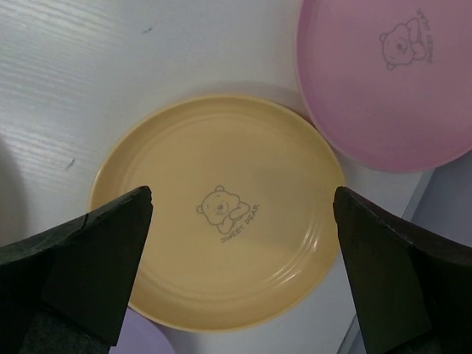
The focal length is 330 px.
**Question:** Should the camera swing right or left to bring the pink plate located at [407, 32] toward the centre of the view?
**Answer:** Right

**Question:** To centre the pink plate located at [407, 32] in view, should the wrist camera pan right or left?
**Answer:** Right

